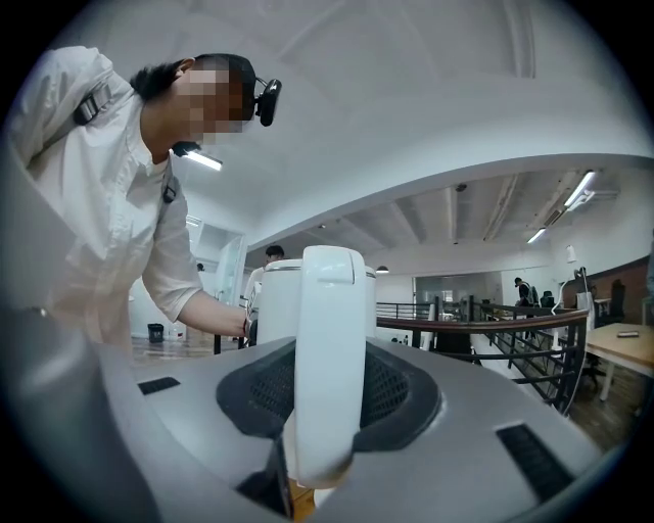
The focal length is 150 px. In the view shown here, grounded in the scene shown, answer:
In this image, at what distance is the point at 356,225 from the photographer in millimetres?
5003

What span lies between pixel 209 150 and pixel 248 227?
189.5cm

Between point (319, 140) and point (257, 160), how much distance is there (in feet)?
4.51

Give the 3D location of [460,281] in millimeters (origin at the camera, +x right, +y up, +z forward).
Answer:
(4989, -797, 4733)

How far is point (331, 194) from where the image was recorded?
1873mm

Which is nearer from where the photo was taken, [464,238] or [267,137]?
[267,137]

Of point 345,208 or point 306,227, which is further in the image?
point 306,227

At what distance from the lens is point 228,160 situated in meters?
2.60

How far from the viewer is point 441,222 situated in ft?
13.67

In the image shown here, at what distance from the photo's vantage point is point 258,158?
269.1 centimetres

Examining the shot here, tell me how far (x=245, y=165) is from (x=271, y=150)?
2.342 ft

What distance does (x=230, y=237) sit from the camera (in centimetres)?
349.1

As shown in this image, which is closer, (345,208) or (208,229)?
(345,208)

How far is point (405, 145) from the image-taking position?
4.298ft

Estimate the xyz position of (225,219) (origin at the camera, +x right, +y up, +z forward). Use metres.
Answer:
(-2.256, 0.910, 2.994)

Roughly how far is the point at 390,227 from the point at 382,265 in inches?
84.94

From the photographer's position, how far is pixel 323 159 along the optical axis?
7.141 feet

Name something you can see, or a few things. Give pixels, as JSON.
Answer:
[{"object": "upright white handle", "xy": [330, 336]}]
